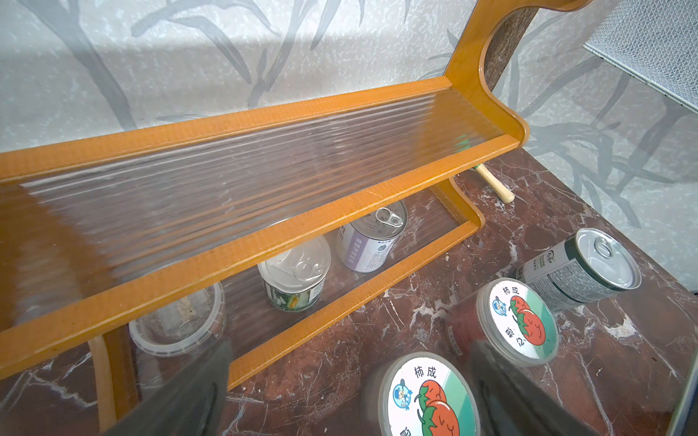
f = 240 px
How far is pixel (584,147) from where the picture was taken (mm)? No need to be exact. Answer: approximately 573mm
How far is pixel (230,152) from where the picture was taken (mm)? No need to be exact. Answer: approximately 216mm
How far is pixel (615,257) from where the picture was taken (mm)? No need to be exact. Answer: approximately 295mm
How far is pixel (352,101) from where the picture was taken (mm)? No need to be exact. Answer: approximately 283mm
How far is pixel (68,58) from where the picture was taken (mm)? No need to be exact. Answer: approximately 319mm
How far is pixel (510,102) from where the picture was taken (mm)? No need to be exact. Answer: approximately 669mm
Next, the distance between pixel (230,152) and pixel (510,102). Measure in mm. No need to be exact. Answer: approximately 751mm
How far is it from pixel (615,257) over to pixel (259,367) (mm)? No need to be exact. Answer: approximately 425mm
